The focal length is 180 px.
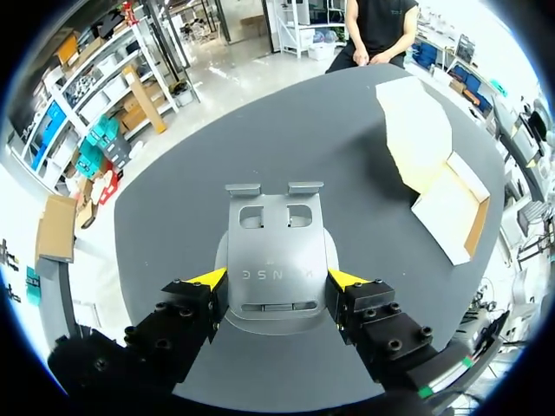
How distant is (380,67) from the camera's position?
1.640 feet

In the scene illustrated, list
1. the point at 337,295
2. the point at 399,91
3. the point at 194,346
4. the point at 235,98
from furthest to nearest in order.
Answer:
the point at 235,98
the point at 399,91
the point at 337,295
the point at 194,346

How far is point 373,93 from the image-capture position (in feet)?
1.321

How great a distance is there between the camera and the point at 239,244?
98 millimetres

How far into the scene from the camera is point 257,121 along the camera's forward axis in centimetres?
38.4

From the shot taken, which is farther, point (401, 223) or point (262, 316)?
point (401, 223)

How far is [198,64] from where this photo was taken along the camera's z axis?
2796 mm

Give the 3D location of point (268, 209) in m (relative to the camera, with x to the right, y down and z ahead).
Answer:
(-0.006, 0.003, 0.107)

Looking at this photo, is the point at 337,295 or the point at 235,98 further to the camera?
the point at 235,98

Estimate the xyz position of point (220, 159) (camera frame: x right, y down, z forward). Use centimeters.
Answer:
(-11.6, -8.9, 34.6)

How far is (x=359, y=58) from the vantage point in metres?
0.755

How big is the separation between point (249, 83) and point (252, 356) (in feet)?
8.193

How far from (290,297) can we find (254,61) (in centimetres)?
339.8

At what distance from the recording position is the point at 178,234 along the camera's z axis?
0.927 ft

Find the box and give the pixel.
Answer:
(451, 209)

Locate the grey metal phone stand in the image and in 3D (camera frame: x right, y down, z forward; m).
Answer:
[276,237], at (-0.002, 0.019, 0.100)

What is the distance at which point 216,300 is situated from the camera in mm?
76

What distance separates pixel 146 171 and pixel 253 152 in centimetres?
28.9
